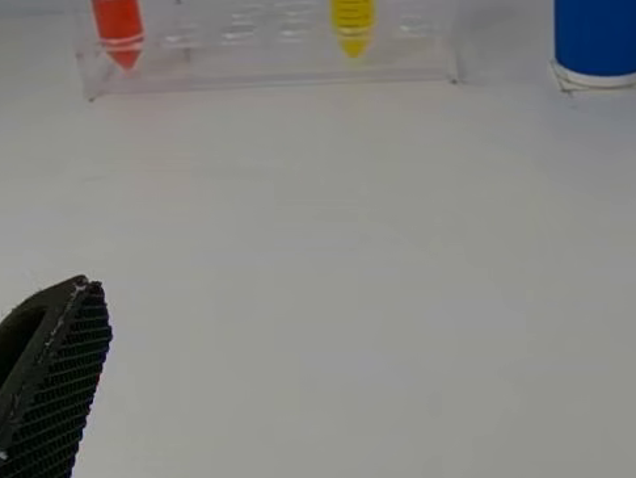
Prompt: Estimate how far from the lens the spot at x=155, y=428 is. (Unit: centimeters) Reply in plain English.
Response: Roughly 30.5 centimetres.

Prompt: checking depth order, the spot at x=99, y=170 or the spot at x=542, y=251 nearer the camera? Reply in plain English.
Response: the spot at x=542, y=251

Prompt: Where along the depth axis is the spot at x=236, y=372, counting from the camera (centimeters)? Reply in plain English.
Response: The spot at x=236, y=372 sits about 32.7 centimetres away.

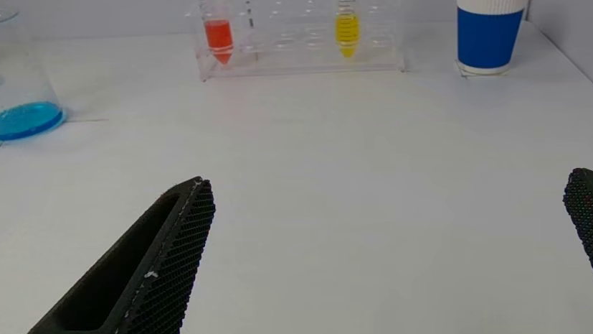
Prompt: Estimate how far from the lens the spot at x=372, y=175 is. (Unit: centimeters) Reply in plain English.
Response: Roughly 37.3 centimetres.

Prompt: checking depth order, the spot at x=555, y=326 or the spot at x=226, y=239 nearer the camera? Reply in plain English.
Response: the spot at x=555, y=326

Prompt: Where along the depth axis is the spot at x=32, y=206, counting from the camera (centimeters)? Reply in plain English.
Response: The spot at x=32, y=206 sits about 39.0 centimetres away.

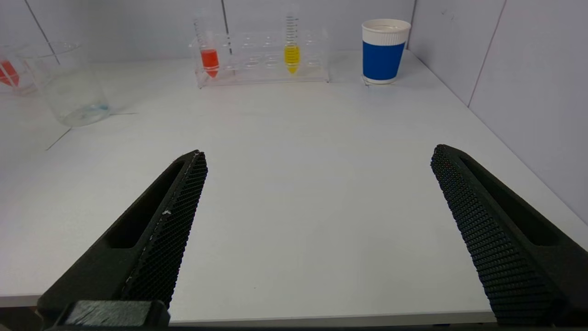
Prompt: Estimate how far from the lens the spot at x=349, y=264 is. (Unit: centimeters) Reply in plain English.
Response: Roughly 24.5 centimetres.

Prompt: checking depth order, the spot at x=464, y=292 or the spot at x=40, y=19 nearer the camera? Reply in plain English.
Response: the spot at x=464, y=292

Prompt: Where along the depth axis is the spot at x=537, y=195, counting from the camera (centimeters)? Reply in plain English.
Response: The spot at x=537, y=195 sits about 29.8 centimetres away.

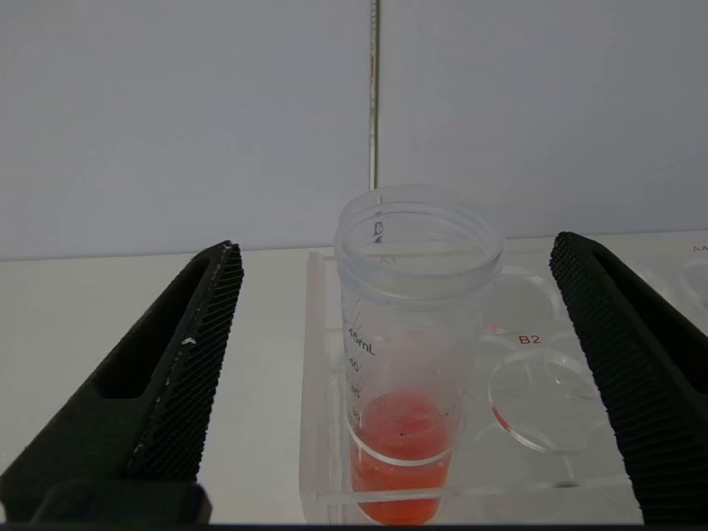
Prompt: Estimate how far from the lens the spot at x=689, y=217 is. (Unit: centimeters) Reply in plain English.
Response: Roughly 28.4 centimetres.

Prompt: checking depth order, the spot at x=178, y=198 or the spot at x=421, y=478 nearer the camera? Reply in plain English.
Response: the spot at x=421, y=478

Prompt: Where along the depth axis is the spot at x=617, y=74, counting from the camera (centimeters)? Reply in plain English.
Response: The spot at x=617, y=74 sits about 22.6 centimetres away.

